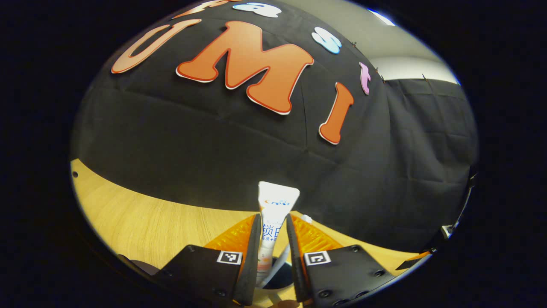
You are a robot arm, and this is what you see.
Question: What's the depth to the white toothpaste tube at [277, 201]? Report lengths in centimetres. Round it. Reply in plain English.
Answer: 14 cm, roughly.

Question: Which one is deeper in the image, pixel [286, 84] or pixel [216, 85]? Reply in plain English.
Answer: The farther one is pixel [286, 84].

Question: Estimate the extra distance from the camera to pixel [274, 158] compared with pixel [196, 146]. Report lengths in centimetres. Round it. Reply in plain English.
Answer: By about 13 cm.

